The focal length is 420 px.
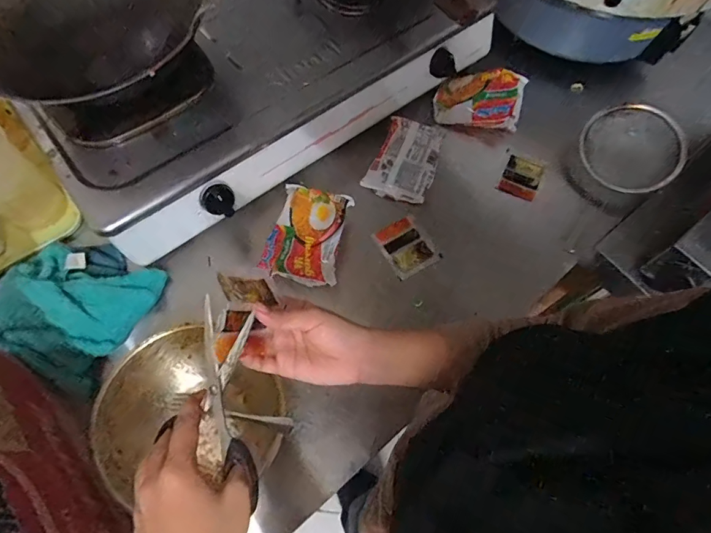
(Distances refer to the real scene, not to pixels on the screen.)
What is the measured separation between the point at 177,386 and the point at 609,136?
76.2cm

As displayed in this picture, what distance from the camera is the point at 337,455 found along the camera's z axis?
1.662 ft

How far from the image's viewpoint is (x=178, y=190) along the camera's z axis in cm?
52.4

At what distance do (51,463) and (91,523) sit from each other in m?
0.069

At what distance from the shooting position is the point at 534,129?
0.784 m

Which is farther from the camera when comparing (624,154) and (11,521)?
(624,154)

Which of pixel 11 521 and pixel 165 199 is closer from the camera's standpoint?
pixel 11 521

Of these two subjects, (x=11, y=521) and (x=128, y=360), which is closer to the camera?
(x=11, y=521)

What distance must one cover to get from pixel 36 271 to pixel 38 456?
24.0cm

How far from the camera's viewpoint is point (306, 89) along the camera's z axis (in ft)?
1.950

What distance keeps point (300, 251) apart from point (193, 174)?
6.59 inches

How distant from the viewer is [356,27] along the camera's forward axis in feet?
2.094

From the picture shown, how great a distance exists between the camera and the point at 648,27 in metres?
0.654

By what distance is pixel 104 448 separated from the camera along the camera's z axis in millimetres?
445

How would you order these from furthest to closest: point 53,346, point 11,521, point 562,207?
1. point 562,207
2. point 53,346
3. point 11,521

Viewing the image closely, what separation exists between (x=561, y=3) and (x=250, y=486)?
0.813 meters

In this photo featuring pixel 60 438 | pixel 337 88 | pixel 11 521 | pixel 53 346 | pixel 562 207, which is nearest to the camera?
pixel 11 521

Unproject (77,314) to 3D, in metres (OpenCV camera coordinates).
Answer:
(-0.335, 0.058, 0.516)

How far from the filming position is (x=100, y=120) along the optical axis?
0.541 meters

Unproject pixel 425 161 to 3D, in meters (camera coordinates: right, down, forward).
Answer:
(0.107, -0.161, 0.638)

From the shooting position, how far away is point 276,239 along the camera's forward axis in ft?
1.920

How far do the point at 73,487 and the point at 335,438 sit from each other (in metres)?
0.268

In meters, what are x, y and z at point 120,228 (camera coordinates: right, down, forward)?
(-0.282, -0.046, 0.511)
